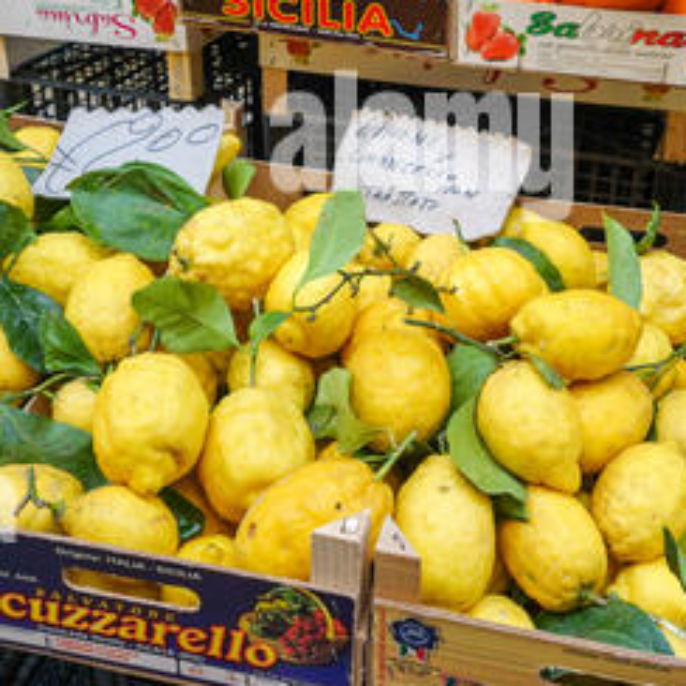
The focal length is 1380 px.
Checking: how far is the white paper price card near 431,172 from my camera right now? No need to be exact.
The white paper price card near 431,172 lies at roughly 102 centimeters from the camera.
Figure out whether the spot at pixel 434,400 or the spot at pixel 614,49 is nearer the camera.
Measured from the camera, the closer of the spot at pixel 614,49 and the spot at pixel 434,400 is the spot at pixel 434,400.
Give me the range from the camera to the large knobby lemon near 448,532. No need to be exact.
The large knobby lemon near 448,532 is at a depth of 80 centimeters.
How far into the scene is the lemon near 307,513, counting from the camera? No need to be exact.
The estimated depth of the lemon near 307,513 from the camera is 79 centimeters.
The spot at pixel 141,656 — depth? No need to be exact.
The spot at pixel 141,656 sits 80 centimeters from the camera.
